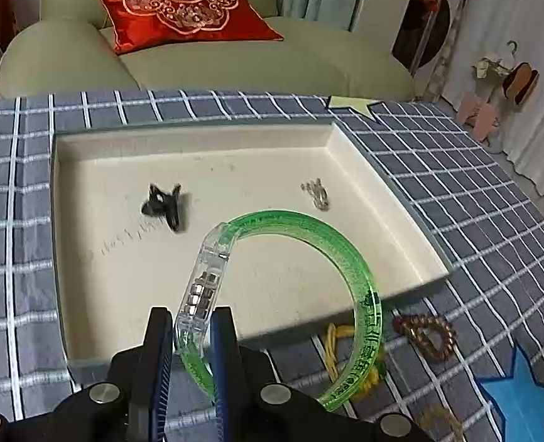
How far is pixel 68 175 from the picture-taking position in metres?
0.294

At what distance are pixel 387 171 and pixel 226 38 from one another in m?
0.593

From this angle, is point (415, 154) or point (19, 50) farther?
point (19, 50)

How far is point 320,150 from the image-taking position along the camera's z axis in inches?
16.79

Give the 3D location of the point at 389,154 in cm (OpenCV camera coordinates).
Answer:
(15.1, -8.2, 47.1)

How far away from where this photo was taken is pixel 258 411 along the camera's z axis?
73 millimetres

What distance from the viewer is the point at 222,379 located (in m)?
0.083

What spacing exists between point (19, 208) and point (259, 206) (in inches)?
7.88

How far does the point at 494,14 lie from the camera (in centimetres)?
187.6

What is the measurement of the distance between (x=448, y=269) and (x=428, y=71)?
85.95 inches

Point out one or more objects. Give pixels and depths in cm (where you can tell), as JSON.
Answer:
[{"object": "green bangle", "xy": [313, 292]}, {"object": "tray", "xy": [395, 192], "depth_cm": 35.7}]

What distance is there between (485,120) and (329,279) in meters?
2.243

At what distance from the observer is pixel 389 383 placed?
24.7 centimetres

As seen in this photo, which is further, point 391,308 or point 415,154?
point 415,154

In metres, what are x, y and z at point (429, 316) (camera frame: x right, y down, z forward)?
(0.127, 0.074, 0.284)

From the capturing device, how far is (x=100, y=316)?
220 millimetres

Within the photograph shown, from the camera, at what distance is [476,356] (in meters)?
0.284

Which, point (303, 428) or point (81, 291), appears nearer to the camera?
point (303, 428)
